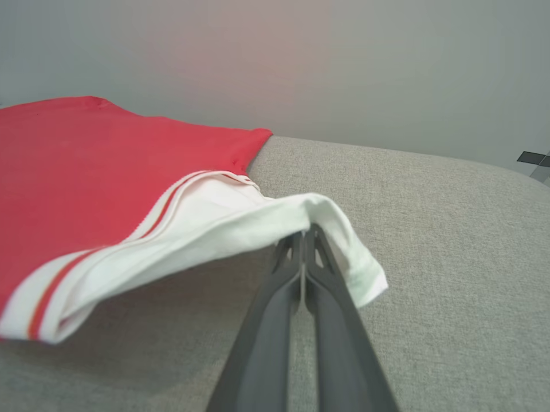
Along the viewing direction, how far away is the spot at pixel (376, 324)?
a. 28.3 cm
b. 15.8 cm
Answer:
b. 15.8 cm
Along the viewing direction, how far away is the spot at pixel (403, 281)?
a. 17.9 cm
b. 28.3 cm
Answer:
a. 17.9 cm
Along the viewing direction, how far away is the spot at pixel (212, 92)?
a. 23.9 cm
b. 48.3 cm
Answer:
b. 48.3 cm
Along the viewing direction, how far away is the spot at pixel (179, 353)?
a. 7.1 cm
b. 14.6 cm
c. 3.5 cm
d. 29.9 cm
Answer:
b. 14.6 cm
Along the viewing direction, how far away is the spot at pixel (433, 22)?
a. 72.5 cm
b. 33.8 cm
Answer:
b. 33.8 cm
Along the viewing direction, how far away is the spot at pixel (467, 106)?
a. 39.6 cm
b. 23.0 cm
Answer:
a. 39.6 cm
